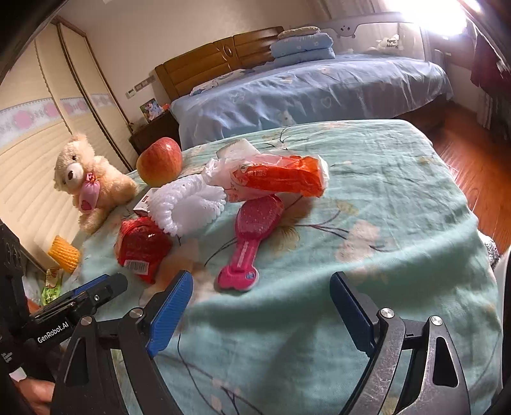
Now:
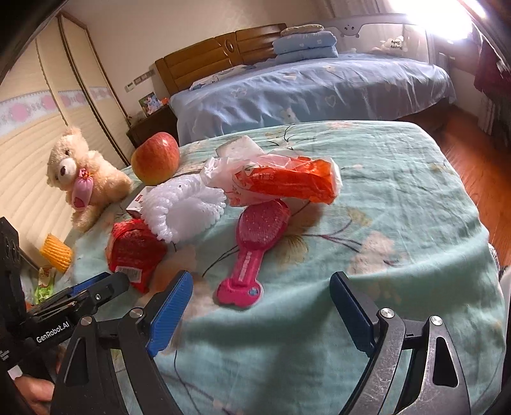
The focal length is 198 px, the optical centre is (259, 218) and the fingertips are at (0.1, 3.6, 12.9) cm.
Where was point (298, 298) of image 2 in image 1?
[290, 282]
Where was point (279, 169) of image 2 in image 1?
[271, 167]
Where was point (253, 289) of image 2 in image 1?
[250, 274]
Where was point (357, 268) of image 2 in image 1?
[344, 253]
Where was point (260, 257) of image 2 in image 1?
[256, 246]
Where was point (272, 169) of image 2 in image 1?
[265, 167]
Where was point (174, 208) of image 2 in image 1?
[178, 205]
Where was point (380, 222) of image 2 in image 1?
[367, 212]
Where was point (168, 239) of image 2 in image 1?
[173, 232]
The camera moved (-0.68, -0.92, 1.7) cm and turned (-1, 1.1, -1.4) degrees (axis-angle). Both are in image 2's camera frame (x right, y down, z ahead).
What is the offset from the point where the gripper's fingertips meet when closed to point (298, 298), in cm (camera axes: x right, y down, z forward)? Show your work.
Same point in image 1: (290, 282)
Lens distortion: too large to triangulate
Estimated depth ≈ 11.9 cm
Right of the camera ≈ 2.5 cm
Down from the camera ≈ 5.2 cm
From the fingertips = (right, down, depth) - fingertips = (2.5, 5.2, 11.9) - (0.1, 3.6, 12.9) = (2.4, 1.6, -1.0) cm
Is that point where the fingertips would close? maybe
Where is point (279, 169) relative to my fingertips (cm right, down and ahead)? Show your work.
Same point in image 1: (271, 167)
Lens distortion: small
Without the rotation = (271, 167) rotated by (1, -1.1, 1.4) degrees = (269, 164)
Shift in x = 269 - 279 = -10 px
Pixels from centre = 269 - 259 = 10 px
Depth = (focal length · move right - pixels from centre · move ahead) / shift = (198 · (-0.68) - 10 · 1.7) / (-10) = (-134.64 - 17) / (-10) = -151.64 / (-10) = 15.2 cm
Right of the camera ≈ 1.6 cm
Down from the camera ≈ -3.9 cm
From the fingertips = (right, down, depth) - fingertips = (1.6, -3.9, 15.2) - (0.1, 3.6, 12.9) = (1.5, -7.5, 2.3) cm
Is that point where the fingertips would close? no
